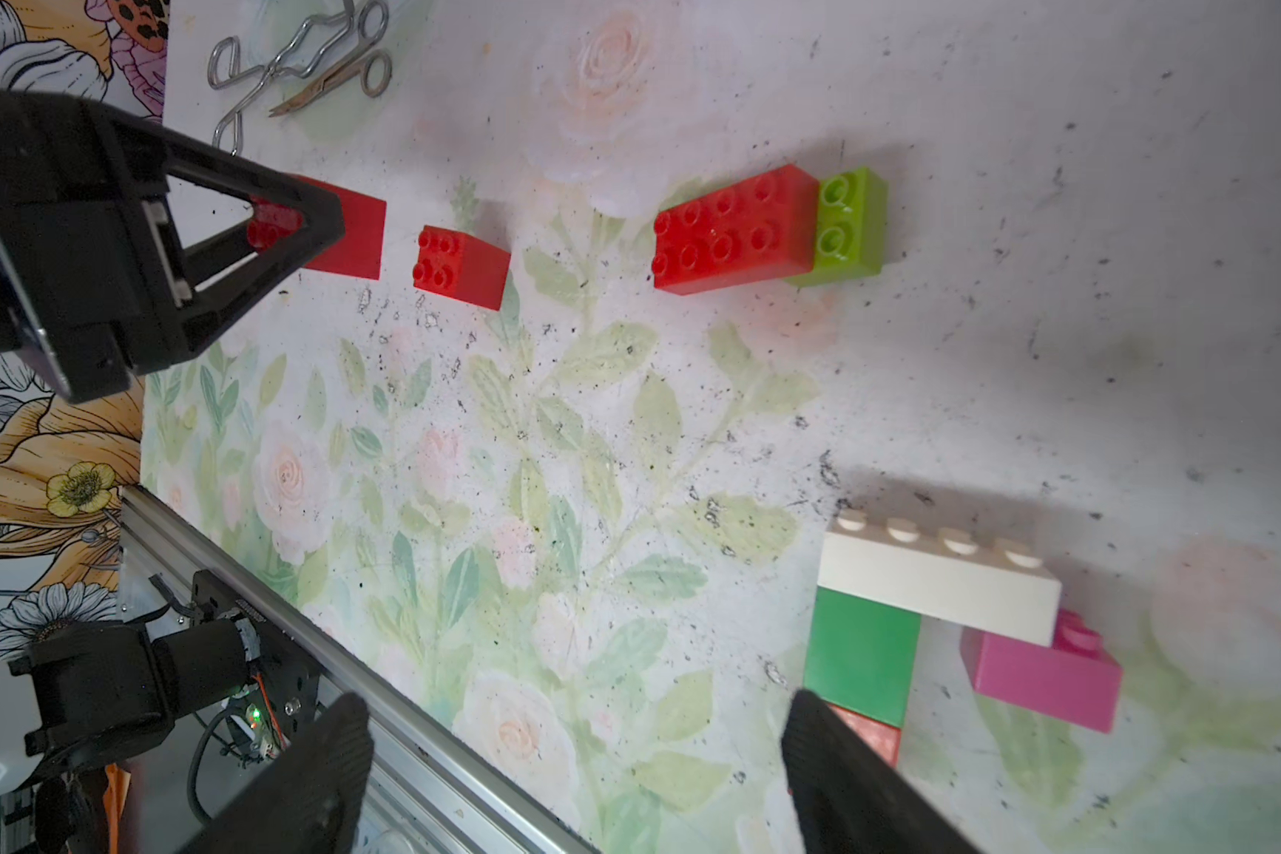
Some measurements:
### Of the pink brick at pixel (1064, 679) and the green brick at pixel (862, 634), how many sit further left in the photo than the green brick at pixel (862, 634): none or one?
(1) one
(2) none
(2)

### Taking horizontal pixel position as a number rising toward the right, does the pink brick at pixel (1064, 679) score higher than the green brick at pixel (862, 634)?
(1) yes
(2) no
(1)

